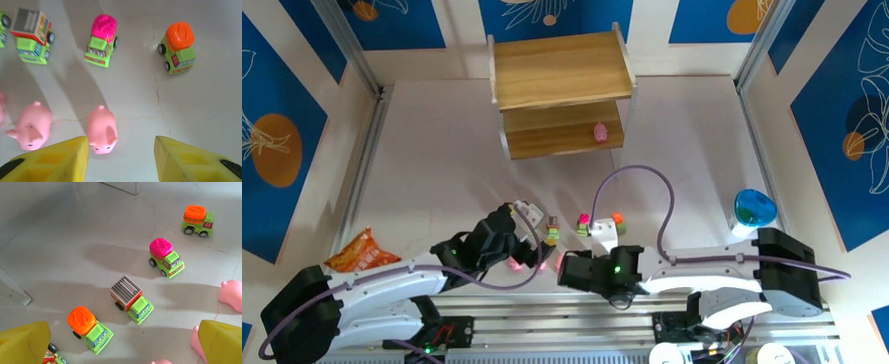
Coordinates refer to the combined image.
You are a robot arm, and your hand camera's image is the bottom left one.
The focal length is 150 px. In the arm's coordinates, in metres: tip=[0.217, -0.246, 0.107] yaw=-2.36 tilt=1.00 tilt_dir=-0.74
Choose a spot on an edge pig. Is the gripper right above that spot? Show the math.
Edge pig: pixel (231, 295)
Spot straight below the gripper: (130, 344)
Error right in the picture ≈ 0.119 m
Error up in the picture ≈ 0.046 m
Picture right, in the arm's axes = (cos(yaw), sin(yaw)) = (cos(-2.36), sin(-2.36)) = (-0.710, -0.704)
Picture up, in the arm's axes = (-sin(yaw), cos(yaw)) = (0.704, -0.710)
Move = error right × picture right + error up × picture up = 0.119 × (-0.710, -0.704) + 0.046 × (0.704, -0.710) = (-0.052, -0.116) m
New position = tip + move = (0.217, -0.246) + (-0.052, -0.116) = (0.165, -0.362) m
Distance to move = √((-0.052)² + (-0.116)²) = 0.127 m
Lined up (within 0.02 m)? 0.127 ≥ 0.02, so no
